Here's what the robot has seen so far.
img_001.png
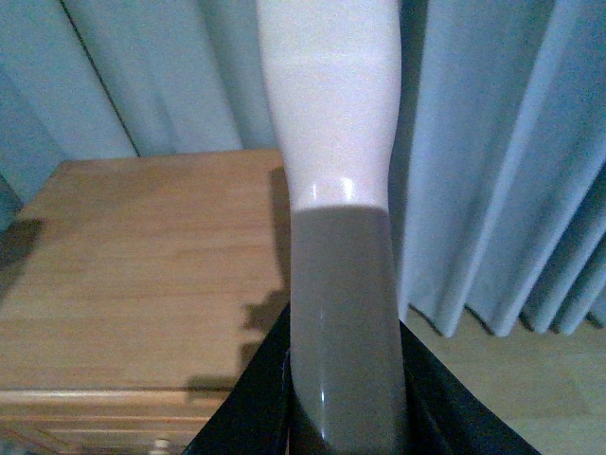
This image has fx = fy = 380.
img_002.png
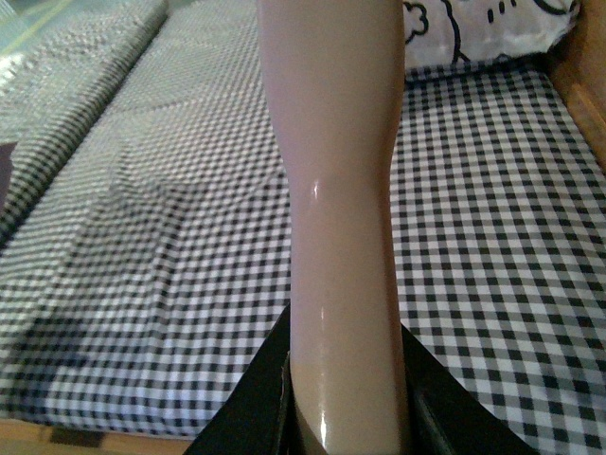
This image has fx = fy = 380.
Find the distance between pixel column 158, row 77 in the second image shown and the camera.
106.0 centimeters
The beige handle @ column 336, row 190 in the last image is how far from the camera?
8.3 centimeters
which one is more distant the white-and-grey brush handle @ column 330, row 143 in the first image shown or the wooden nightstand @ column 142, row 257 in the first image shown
the wooden nightstand
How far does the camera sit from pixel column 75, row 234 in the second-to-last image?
52.5 centimeters
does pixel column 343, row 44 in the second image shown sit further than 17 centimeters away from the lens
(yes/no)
no
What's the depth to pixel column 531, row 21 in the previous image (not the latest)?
45.4 centimeters
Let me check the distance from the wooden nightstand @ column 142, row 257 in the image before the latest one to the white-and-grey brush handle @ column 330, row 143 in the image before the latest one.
44.7 centimeters
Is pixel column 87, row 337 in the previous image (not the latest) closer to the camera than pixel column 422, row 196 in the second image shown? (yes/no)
yes
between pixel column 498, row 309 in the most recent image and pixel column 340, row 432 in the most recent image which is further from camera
pixel column 498, row 309 in the most recent image
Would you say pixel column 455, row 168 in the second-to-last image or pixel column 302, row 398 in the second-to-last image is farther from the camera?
pixel column 455, row 168 in the second-to-last image
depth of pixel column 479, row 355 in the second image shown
35.7 centimeters
